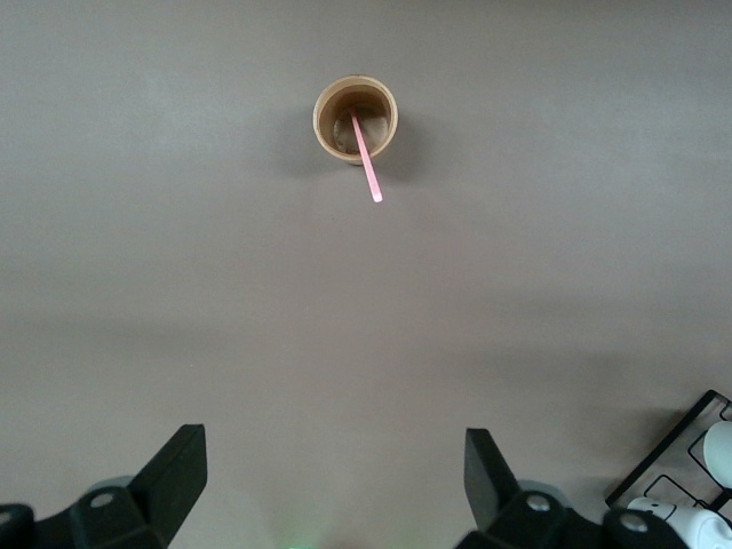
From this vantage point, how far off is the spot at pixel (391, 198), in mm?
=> 567 millimeters
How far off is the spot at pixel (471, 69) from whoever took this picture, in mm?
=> 533 millimeters
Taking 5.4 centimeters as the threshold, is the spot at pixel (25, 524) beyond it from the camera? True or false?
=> true
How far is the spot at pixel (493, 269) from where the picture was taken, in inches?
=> 22.9 inches
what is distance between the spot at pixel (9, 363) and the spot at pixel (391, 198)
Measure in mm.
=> 587 millimeters
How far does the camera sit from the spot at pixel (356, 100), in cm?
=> 48.9 centimeters
